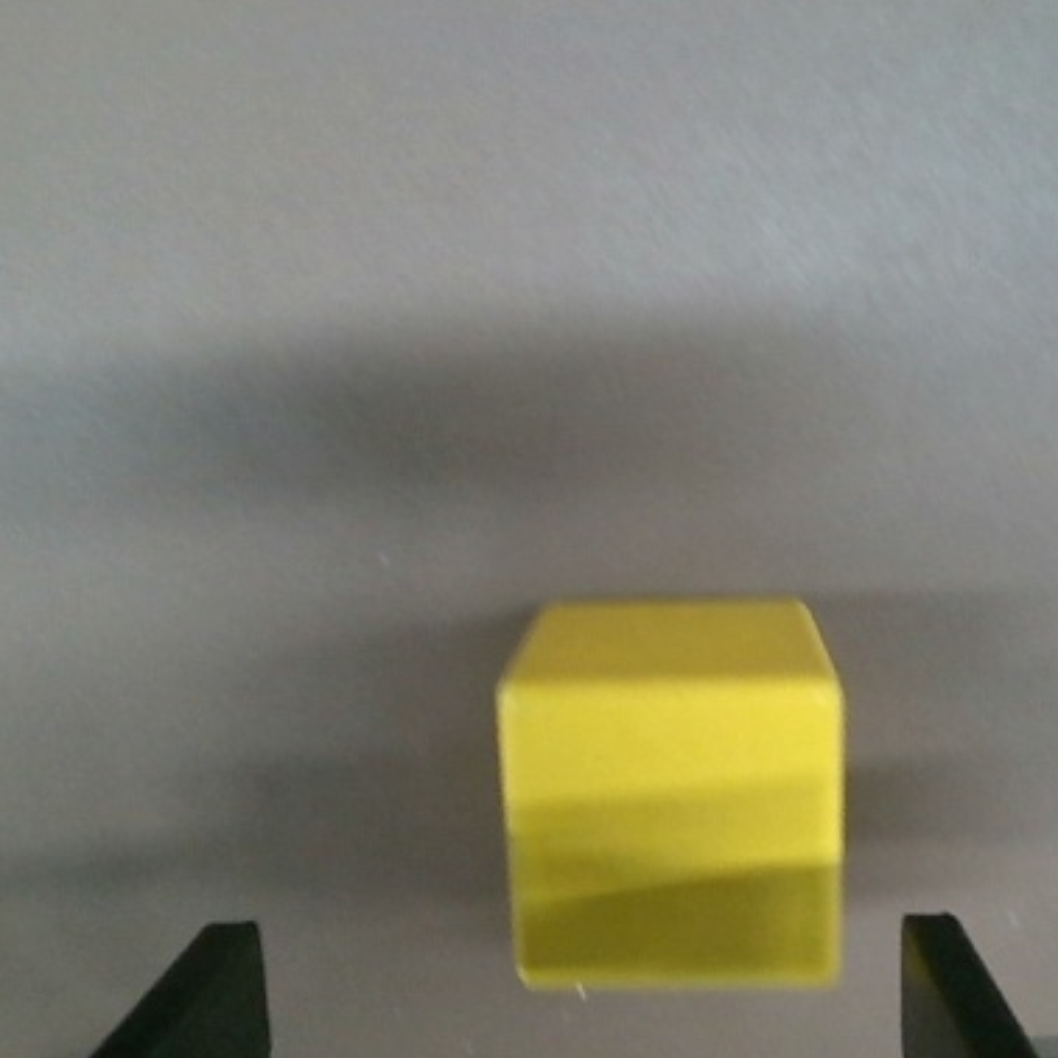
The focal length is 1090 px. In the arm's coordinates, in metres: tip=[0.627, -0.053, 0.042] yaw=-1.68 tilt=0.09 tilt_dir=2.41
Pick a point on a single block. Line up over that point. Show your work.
Single block: at (673, 790)
Spot straight below the gripper: (590, 914)
Gap right in the picture ≈ 0.014 m
Gap up in the picture ≈ 0.021 m
Picture right, in the arm's axes = (cos(yaw), sin(yaw)) = (cos(-1.68), sin(-1.68)) = (-0.109, -0.994)
Picture up, in the arm's axes = (-sin(yaw), cos(yaw)) = (0.994, -0.109)
Move = gap right × picture right + gap up × picture up = 0.014 × (-0.109, -0.994) + 0.021 × (0.994, -0.109) = (0.019, -0.016) m
Goal = tip + move = (0.627, -0.053) + (0.019, -0.016) = (0.646, -0.069) m
Length of the move = √(0.019² + (-0.016)²) = 0.025 m
Lined up to begin with (within 0.02 m)? 0.025 ≥ 0.02, so no
